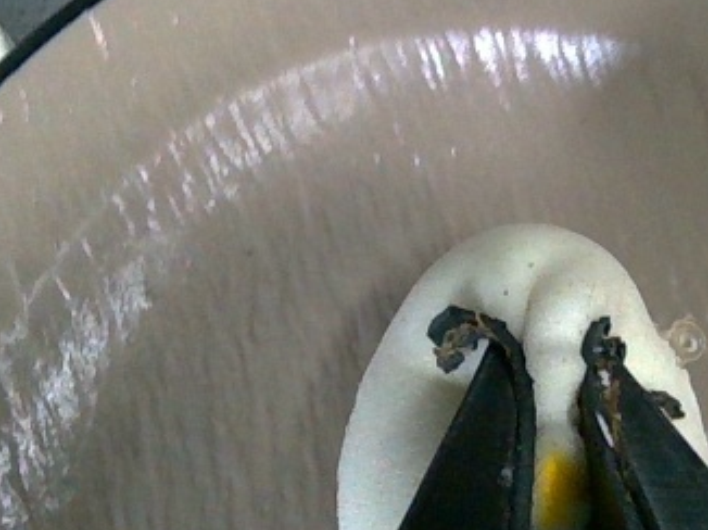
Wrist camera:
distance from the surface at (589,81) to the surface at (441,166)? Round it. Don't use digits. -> One inch.
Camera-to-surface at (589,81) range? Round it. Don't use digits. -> Five inches.
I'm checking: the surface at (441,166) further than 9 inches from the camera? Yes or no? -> No.
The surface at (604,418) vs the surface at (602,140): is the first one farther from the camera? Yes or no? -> No.
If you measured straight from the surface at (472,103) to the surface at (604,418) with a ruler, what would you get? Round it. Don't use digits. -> Three inches.
